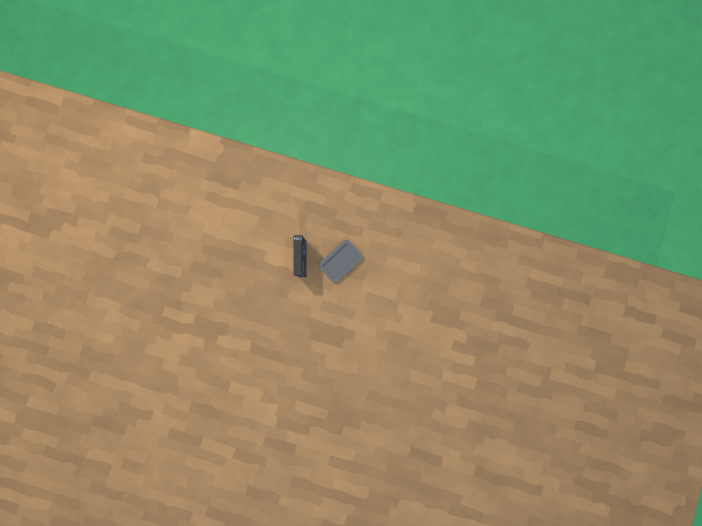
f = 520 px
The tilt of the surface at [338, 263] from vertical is 89°.
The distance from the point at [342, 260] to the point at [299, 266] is 12.1 cm.
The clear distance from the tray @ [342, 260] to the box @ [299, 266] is 2.5 cm.
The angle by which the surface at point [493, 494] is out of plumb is 90°.
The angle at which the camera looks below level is 87°.
